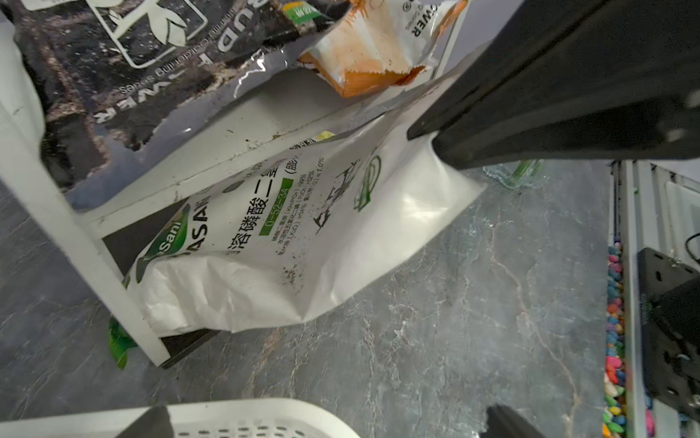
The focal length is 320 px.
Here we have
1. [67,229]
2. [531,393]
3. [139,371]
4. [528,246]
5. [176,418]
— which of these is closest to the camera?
[67,229]

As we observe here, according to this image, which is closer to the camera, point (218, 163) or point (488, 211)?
point (218, 163)

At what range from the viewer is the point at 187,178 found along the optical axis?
0.162 metres

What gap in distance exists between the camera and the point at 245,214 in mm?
197

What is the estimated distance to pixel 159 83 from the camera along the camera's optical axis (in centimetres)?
17.0

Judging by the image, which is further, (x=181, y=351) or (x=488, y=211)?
(x=488, y=211)

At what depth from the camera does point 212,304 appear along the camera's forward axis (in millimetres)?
170

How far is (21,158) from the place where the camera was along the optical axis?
101 millimetres

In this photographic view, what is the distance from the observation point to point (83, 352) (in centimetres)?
25.1

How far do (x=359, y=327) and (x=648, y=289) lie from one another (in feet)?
1.161

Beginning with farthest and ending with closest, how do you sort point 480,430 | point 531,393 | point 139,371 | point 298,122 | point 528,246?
point 528,246 → point 531,393 → point 480,430 → point 139,371 → point 298,122

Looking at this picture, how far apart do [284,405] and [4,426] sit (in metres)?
0.146

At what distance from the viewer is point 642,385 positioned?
1.118ft

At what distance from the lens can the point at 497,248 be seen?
414mm

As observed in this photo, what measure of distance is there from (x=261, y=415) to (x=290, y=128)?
15.5 centimetres

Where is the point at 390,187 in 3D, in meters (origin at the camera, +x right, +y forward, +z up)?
(0.013, 0.112, 0.010)

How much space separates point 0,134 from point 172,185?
0.220 feet

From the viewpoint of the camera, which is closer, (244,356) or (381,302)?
(244,356)

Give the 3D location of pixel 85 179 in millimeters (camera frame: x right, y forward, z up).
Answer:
(-117, 135, 16)

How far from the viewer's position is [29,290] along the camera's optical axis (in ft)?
0.888

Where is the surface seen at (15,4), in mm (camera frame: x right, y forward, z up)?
(-185, 170, 111)

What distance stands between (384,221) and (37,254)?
36.7 centimetres

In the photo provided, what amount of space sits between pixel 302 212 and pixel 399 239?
76mm
